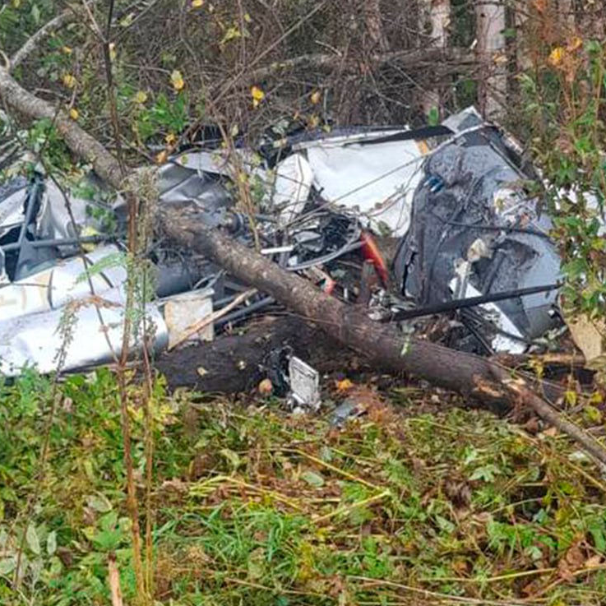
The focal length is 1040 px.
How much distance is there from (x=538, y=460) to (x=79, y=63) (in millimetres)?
2854

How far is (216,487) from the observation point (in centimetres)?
330

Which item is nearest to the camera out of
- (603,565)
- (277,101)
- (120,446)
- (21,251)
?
(603,565)

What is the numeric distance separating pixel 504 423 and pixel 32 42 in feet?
12.2

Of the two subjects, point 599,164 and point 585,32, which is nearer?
point 599,164

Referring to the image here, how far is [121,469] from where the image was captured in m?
3.30

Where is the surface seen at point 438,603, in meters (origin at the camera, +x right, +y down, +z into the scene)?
(0.35, 0.78, 2.70)

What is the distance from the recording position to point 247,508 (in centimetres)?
313

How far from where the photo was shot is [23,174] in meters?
5.81

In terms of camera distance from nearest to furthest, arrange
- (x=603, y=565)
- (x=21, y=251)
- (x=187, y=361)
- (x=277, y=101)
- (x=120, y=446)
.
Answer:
(x=603, y=565)
(x=120, y=446)
(x=187, y=361)
(x=21, y=251)
(x=277, y=101)

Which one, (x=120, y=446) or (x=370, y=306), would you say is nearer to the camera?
(x=120, y=446)

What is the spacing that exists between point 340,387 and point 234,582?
152 centimetres

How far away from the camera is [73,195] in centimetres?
531

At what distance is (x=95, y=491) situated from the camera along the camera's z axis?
10.4 feet

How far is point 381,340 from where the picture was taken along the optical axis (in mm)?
4183

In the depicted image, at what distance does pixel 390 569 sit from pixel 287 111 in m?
3.87

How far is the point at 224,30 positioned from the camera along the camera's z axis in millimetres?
6225

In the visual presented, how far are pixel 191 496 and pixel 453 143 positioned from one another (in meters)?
2.75

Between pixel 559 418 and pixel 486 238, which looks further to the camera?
pixel 486 238

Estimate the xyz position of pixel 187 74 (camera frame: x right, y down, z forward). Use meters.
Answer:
(-0.70, -1.38, 6.27)

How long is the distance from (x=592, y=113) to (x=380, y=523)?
1.34 metres

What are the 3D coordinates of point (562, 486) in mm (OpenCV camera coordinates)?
(774, 546, 3103)

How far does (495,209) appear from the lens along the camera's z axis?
15.6ft
